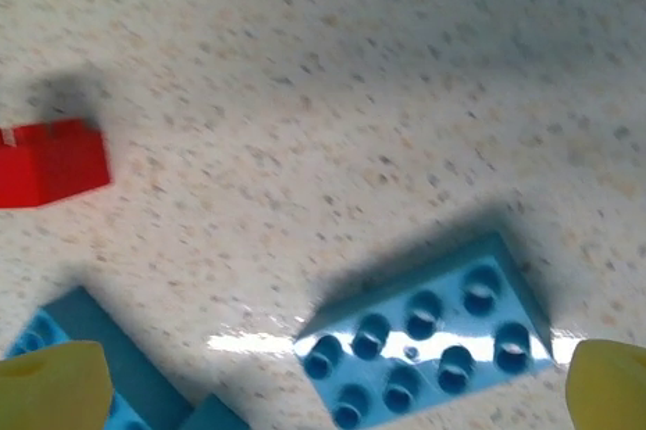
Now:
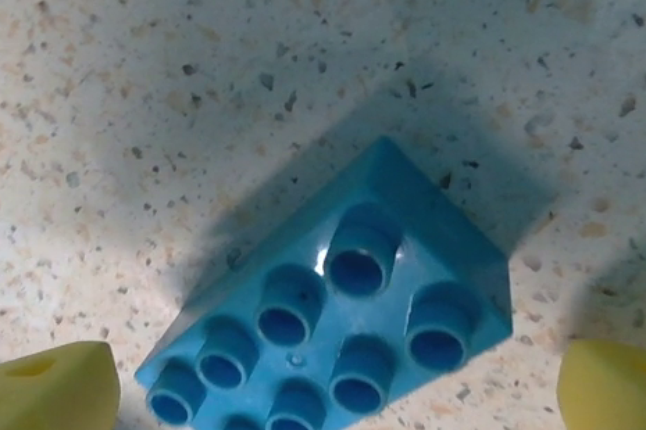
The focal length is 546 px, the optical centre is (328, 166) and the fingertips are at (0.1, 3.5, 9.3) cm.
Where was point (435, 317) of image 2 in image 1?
[514, 342]
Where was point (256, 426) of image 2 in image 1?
[365, 395]
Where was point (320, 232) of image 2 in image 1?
[452, 275]
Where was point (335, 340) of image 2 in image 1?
[443, 345]
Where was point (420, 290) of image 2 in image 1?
[504, 327]
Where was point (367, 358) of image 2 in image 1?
[462, 360]
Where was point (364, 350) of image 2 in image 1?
[461, 355]
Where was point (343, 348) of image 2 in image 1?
[446, 352]
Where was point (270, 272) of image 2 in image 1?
[415, 293]
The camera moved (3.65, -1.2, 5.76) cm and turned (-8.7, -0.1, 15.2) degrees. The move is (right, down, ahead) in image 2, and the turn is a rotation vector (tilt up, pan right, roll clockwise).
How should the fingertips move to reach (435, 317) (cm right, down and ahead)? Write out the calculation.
Match in image 1: (514, 342)
Lens distortion: small
With the camera's turn undone = (514, 342) rotated by (8.7, 0.1, -15.2) degrees = (537, 202)
Shift in y = 202 - 317 = -115 px
Pixels from centre = 202 - 166 = 36 px
Depth = (focal length * move down - pixels from centre * move ahead) / shift = (546 * (-1.2) - 36 * 5.76) / (-115) = (-655.2 - 207.36) / (-115) = -862.56 / (-115) = 7.5 cm
Right of the camera = (x - centre x) * depth / focal length = (435 - 328) * 7.5 / 546 = 1.5 cm
Down from the camera = (y - centre y) * depth / focal length = (317 - 166) * 7.5 / 546 = 2.1 cm
From the fingertips = (right, down, depth) - fingertips = (1.5, 2.1, 7.5) - (0.1, 3.5, 9.3) = (1.4, -1.4, -1.8) cm
Between the fingers? no
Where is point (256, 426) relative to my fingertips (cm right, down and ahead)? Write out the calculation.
Match in image 1: (365, 395)
Lens distortion: small
With the camera's turn undone = (365, 395) rotated by (8.7, 0.1, -15.2) degrees = (410, 287)
Shift in x = 410 - 256 = 154 px
Pixels from centre = 410 - 328 = 82 px
Depth = (focal length * move right - pixels from centre * move ahead) / shift = (546 * 3.65 - 82 * 5.76) / 154 = (1992.9 - 472.32) / 154 = 1520.58 / 154 = 9.9 cm
Right of the camera = (x - centre x) * depth / focal length = (256 - 328) * 9.9 / 546 = -1.3 cm
Down from the camera = (y - centre y) * depth / focal length = (426 - 166) * 9.9 / 546 = 4.7 cm
From the fingertips = (right, down, depth) - fingertips = (-1.3, 4.7, 9.9) - (0.1, 3.5, 9.3) = (-1.4, 1.2, 0.6) cm
Between the fingers? maybe
